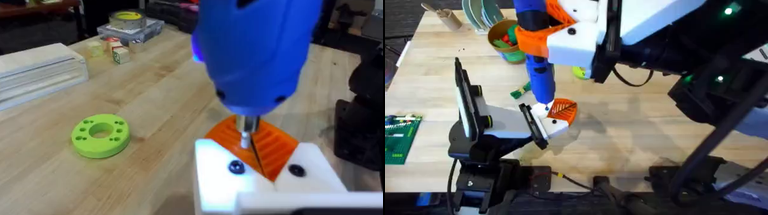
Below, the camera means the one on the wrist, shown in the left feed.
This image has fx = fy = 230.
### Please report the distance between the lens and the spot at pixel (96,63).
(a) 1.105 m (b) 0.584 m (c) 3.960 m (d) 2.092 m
(b) 0.584 m

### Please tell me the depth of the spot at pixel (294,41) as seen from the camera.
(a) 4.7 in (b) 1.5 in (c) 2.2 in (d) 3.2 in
(d) 3.2 in

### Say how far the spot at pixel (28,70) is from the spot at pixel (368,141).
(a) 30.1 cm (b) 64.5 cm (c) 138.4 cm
(b) 64.5 cm

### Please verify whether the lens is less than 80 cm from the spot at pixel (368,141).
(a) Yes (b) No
(a) Yes

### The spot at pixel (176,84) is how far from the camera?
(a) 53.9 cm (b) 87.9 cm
(a) 53.9 cm

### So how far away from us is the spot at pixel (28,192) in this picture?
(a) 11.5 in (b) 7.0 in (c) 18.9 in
(a) 11.5 in

